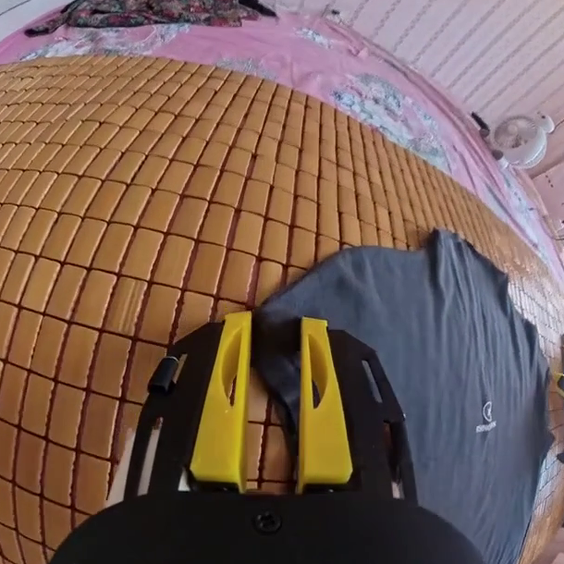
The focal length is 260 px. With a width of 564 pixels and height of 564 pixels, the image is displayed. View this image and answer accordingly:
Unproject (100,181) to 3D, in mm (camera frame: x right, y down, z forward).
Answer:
(-139, -82, 166)

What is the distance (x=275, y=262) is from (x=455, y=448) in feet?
0.777

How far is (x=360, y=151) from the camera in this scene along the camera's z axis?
0.304 m

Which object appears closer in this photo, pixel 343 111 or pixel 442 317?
pixel 442 317

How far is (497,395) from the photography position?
0.229m

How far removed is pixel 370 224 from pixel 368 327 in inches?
4.32

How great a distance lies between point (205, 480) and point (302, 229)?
0.605 ft

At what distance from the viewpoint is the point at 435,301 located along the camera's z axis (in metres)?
0.233

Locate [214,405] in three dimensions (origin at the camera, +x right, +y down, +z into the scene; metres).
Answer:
(-0.021, 0.037, 0.072)

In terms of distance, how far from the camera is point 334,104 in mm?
346

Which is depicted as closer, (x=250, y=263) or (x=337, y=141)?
(x=250, y=263)

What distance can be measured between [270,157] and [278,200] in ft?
0.178

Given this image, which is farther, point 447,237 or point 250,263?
point 447,237

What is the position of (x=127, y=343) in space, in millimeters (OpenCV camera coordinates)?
(-90, 33, 132)

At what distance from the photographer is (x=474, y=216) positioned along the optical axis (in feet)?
1.219

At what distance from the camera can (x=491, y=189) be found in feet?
1.632

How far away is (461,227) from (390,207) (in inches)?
6.20

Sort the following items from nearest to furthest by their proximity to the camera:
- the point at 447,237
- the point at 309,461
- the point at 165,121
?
the point at 309,461
the point at 165,121
the point at 447,237

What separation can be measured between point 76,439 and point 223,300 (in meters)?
0.123

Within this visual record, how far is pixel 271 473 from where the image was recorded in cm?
12.7

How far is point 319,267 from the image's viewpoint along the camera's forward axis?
0.190m

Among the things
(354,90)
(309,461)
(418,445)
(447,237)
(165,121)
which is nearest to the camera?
(309,461)

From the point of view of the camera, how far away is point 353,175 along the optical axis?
0.276 meters
